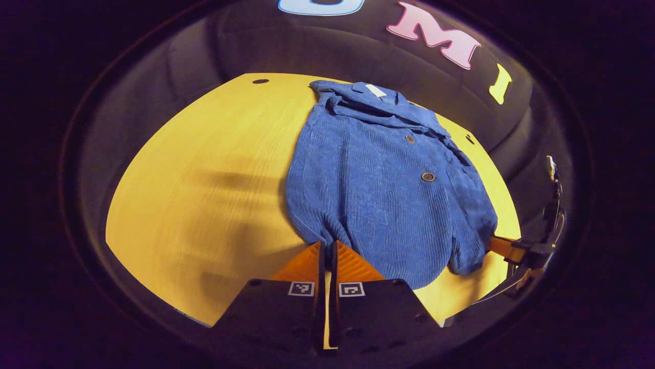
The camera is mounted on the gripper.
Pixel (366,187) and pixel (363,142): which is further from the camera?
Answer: Pixel (363,142) is farther.
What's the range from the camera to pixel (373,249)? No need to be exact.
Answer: I'd say 14 cm.
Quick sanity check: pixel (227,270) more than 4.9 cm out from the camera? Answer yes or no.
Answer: Yes.
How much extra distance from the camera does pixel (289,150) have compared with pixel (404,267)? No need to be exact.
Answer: It's 7 cm farther away.
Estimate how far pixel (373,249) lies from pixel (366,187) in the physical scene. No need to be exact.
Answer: The distance is about 8 cm.
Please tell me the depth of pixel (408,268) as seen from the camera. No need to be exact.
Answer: It's about 13 cm away.
